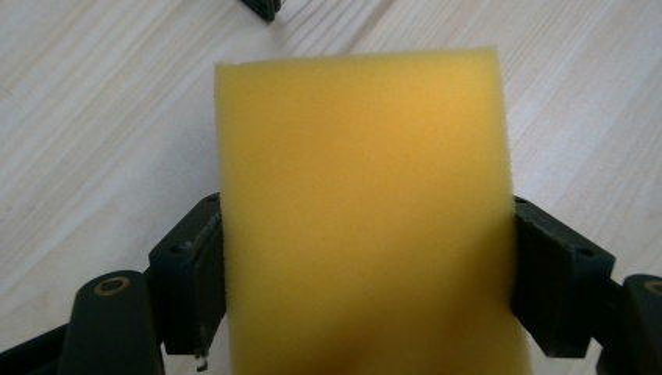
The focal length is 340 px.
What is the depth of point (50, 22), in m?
0.14
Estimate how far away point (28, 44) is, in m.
0.14
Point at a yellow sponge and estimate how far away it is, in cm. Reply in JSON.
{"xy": [366, 207], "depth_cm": 7.8}
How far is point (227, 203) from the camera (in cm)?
8.2
